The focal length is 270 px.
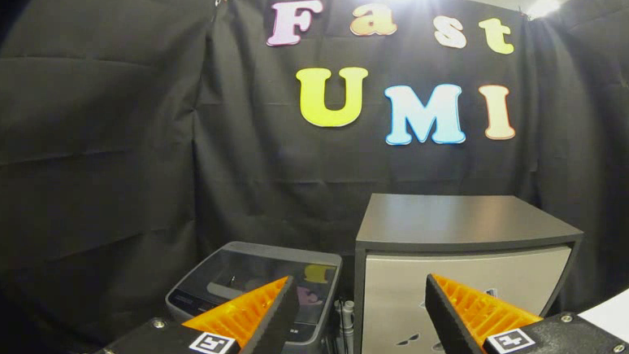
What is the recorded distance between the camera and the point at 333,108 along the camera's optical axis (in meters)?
1.14

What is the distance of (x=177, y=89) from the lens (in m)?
0.98

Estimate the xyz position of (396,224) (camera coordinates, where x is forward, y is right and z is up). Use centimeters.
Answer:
(41.8, 13.2, -9.0)

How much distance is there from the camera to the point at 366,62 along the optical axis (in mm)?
1096

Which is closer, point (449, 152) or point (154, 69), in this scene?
point (154, 69)

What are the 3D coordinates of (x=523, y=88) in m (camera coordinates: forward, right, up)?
(0.937, 1.003, 0.507)

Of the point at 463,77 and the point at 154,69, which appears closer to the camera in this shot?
the point at 154,69

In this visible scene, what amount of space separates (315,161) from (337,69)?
490 millimetres

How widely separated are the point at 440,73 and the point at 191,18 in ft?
4.03

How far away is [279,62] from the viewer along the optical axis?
1131 millimetres

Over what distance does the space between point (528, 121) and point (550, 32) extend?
600mm

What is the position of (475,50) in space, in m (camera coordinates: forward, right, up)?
(0.983, 0.755, 0.716)

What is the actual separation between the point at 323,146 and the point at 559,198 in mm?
1092

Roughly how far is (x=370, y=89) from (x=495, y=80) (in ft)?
2.03

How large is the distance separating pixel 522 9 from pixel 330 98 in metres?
1.46

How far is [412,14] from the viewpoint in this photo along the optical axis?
1.03 meters

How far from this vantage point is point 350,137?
113.2 cm

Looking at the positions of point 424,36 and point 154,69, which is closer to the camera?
point 154,69

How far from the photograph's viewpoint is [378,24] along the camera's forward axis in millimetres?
1064

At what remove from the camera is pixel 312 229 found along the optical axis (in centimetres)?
116.2

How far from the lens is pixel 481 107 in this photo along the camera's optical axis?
990 mm
